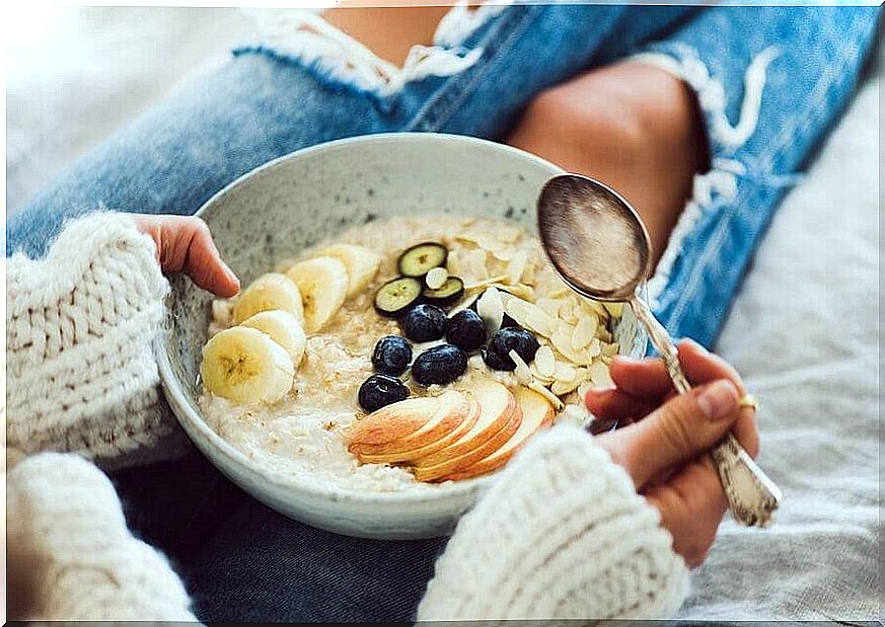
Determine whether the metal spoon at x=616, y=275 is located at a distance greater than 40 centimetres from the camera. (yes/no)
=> yes
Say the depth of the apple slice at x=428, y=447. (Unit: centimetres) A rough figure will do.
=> 54 centimetres
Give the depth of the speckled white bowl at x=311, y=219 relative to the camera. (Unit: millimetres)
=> 621 millimetres
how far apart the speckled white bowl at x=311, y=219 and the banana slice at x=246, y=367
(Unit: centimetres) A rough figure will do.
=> 9 centimetres
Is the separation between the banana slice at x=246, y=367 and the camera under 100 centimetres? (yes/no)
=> yes
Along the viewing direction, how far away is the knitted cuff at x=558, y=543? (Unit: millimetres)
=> 500 millimetres
